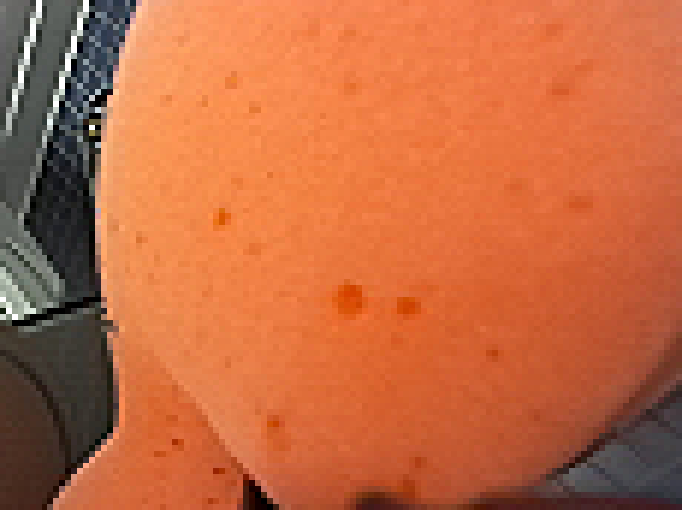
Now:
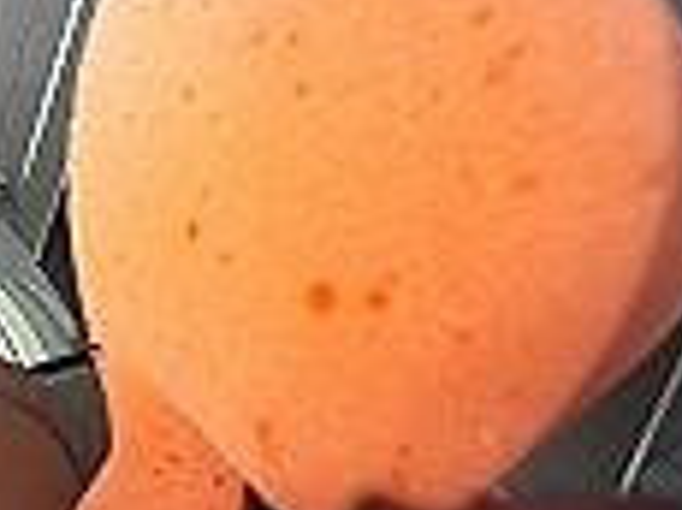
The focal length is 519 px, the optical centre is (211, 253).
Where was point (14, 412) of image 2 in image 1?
out of view
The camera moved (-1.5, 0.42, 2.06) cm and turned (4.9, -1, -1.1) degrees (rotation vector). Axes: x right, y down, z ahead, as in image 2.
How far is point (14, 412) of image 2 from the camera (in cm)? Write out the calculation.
In image 1: out of view, so can't triangulate
Estimated depth ≈ 16.6 cm
